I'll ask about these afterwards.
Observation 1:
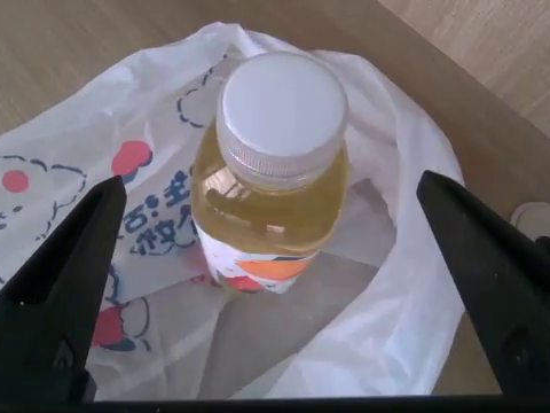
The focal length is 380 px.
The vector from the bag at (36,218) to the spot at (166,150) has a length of 81 mm.
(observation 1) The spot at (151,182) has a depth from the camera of 221 mm.
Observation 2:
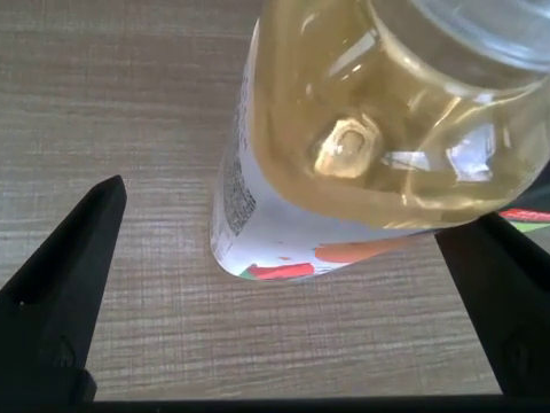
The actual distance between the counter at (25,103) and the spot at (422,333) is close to 253 mm.
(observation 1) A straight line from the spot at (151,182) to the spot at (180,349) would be 107 mm long.
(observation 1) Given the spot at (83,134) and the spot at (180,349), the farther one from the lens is the spot at (180,349).
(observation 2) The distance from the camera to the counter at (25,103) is 193 mm.
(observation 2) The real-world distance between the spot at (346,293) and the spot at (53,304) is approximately 163 mm.
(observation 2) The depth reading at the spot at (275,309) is 197 mm.
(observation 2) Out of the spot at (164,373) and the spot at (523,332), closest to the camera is the spot at (523,332).
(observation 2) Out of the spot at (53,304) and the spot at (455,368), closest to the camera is the spot at (53,304).
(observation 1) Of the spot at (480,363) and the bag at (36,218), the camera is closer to the bag at (36,218).
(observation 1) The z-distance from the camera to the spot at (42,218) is 191 mm.
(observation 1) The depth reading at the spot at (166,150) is 222 mm.
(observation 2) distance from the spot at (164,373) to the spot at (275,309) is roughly 63 mm
